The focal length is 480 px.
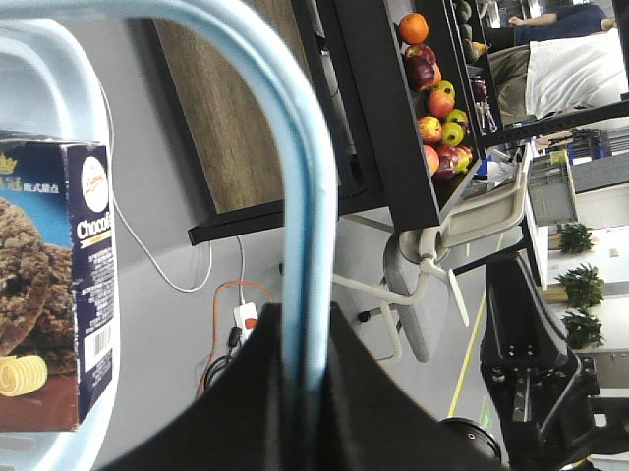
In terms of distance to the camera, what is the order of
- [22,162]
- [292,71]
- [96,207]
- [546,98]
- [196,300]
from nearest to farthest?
1. [292,71]
2. [22,162]
3. [96,207]
4. [196,300]
5. [546,98]

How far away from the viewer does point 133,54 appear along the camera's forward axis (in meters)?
1.377

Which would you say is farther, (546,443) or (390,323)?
(390,323)

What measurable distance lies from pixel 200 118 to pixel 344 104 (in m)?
0.450

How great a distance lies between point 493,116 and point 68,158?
2422 millimetres

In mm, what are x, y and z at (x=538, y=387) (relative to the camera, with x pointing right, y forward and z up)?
(161, 333, -118)

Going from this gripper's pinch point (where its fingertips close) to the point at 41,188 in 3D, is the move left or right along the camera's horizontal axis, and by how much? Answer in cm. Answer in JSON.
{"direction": "left", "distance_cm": 10.3}

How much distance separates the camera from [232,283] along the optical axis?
1632mm

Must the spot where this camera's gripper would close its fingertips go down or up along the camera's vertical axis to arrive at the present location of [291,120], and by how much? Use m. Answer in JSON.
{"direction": "up", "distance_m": 0.046}

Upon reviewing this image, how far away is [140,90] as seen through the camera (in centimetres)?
138.2

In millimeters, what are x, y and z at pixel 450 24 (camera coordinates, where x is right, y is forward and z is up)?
(478, 1577, 615)

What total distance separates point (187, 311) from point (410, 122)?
0.845m

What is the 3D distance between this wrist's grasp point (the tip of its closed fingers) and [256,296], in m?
1.648

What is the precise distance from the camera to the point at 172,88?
145.0cm

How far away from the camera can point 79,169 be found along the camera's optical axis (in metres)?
0.203

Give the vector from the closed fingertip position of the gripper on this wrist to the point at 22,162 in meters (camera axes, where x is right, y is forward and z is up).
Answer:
(-0.110, 0.071, 0.050)

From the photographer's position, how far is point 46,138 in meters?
0.200

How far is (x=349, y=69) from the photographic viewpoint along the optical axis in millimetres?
1093

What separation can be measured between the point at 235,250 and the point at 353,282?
456mm

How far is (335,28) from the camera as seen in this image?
3.542 ft

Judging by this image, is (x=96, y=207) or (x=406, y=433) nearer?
(x=406, y=433)

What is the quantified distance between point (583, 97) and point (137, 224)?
2075 mm

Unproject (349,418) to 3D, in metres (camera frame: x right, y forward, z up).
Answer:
(0.007, 0.068, -0.029)

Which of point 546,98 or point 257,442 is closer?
point 257,442

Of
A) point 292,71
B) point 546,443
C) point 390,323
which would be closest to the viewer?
point 292,71

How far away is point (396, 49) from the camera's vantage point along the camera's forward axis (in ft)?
3.380

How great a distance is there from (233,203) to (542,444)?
116.9 cm
